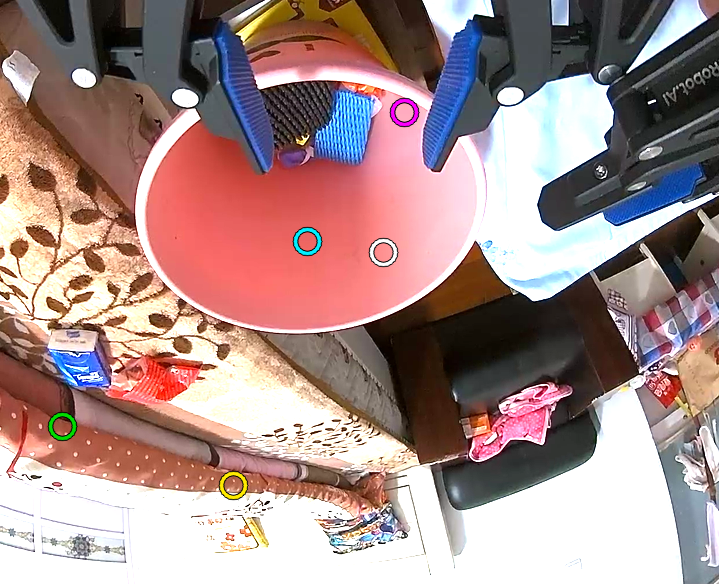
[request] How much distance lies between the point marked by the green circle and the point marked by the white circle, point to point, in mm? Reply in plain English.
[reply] The estimated distance from the point marked by the white circle to the point marked by the green circle is 419 millimeters.
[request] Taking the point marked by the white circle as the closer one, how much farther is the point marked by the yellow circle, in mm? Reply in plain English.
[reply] The point marked by the yellow circle is more remote from the camera than the point marked by the white circle by 303 millimeters.
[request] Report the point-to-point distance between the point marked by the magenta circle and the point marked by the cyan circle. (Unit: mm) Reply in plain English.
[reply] The estimated distance from the point marked by the cyan circle to the point marked by the magenta circle is 148 millimeters.
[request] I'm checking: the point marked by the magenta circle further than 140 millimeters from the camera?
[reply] Yes
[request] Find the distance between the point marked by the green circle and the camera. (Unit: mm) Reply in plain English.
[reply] In camera coordinates, the point marked by the green circle has a depth of 288 millimeters.
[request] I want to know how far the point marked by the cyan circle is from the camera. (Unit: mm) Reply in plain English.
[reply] From the viewpoint of this photo, the point marked by the cyan circle is 329 millimeters away.
